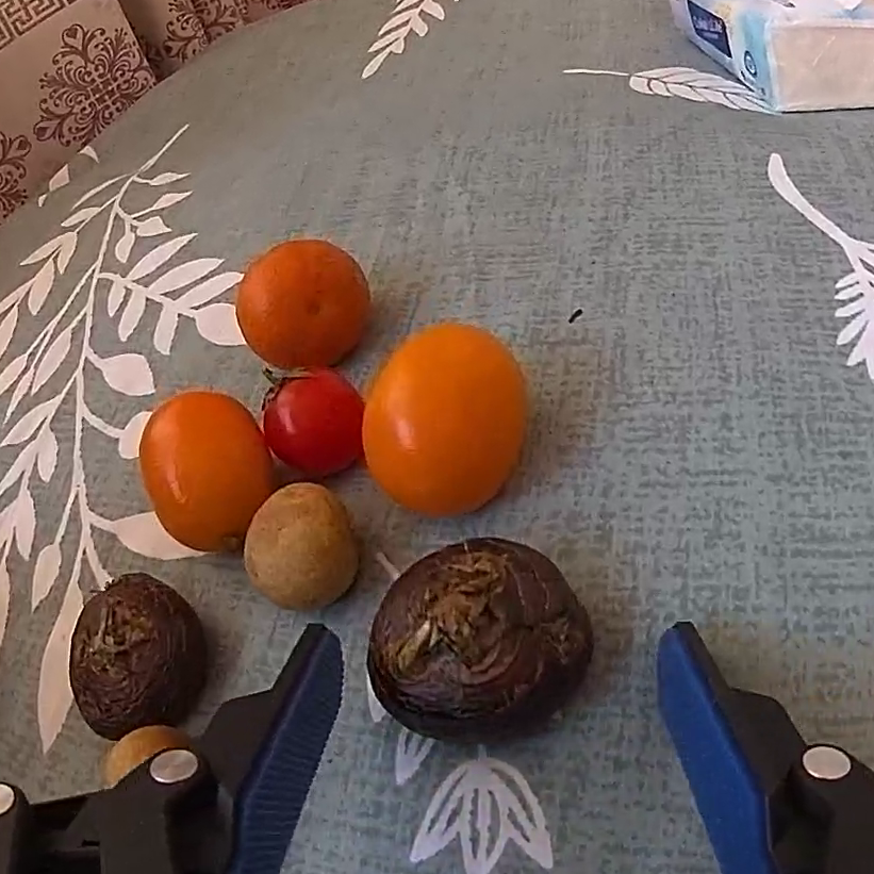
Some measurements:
How wide is the dark fruit at 480,638 from the gripper's point of view (cm)?
Answer: Approximately 4.1 cm.
Tell me how far into the scene the tan fruit at 302,550 sits, measured from the camera. Give it in cm.
Answer: It's 13.0 cm away.
please estimate depth for the dark fruit at 480,638
Give it in cm.
Answer: The camera is 11.0 cm from the dark fruit at 480,638.
